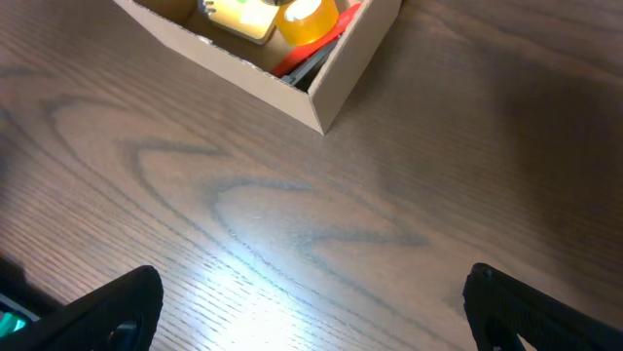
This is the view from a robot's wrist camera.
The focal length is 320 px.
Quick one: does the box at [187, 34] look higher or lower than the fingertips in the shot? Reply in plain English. The box at [187, 34] is higher in the shot.
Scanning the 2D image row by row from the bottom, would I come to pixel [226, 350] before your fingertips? Yes.
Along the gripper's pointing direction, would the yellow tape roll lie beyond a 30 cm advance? No
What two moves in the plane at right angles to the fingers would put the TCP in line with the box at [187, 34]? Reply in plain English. I'd say 8.3 cm left and 6.9 cm up.
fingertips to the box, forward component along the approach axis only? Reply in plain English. I'd say 15.9 cm.
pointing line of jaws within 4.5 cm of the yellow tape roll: No
